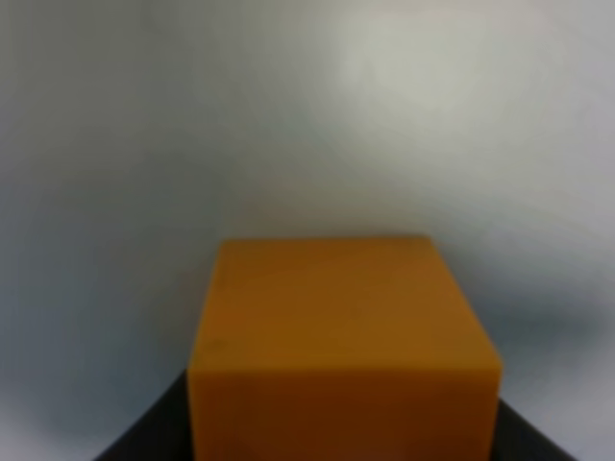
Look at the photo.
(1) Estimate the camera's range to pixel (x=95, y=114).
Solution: 11.5 centimetres
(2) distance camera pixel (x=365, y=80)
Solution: 11.3 centimetres
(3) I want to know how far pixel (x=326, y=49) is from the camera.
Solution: 11.0 centimetres
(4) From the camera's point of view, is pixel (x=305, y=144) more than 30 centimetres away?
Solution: No
